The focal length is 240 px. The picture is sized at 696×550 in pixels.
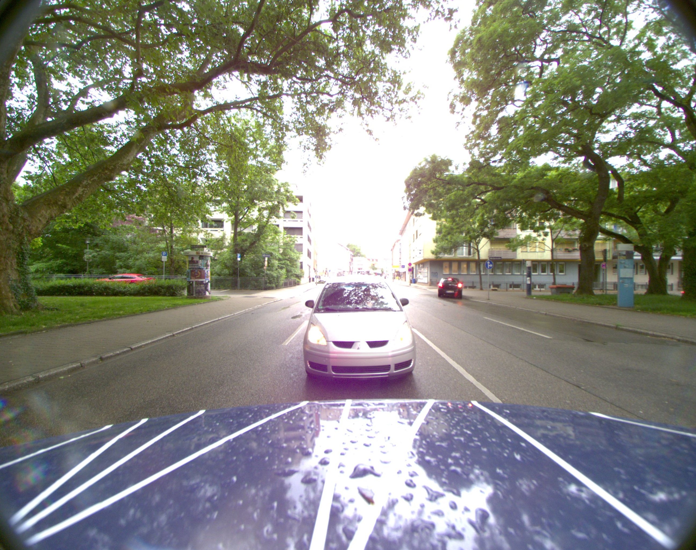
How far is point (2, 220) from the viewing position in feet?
22.3

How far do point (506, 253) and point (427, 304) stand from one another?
25.9 m

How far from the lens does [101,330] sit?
7073mm

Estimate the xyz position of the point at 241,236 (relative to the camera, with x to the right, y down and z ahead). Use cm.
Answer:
(-1191, -447, 2690)

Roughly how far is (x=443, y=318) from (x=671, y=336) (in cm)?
583

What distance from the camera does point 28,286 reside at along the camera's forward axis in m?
7.47

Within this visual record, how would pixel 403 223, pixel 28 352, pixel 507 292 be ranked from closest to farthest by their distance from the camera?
1. pixel 28 352
2. pixel 507 292
3. pixel 403 223

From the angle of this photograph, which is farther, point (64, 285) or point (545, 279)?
point (545, 279)

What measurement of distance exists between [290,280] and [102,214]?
18.1 metres

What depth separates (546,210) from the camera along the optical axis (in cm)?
1758

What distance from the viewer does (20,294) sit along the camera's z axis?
718 centimetres

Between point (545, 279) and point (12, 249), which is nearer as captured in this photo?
point (12, 249)

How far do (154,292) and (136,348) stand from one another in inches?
536

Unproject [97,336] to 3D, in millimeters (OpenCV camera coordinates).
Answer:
(-6681, 1567, 6474)

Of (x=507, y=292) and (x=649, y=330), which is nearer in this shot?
(x=649, y=330)

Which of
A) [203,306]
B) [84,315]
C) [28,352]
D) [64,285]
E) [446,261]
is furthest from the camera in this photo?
[446,261]

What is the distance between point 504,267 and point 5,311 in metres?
42.5

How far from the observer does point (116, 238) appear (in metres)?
24.6

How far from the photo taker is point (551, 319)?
965 cm

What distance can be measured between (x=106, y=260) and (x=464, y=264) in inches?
1695

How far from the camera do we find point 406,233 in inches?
2582

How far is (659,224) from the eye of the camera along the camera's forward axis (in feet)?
32.9

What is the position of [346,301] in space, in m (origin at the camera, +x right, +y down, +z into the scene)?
(-0.06, 0.59, 6.04)
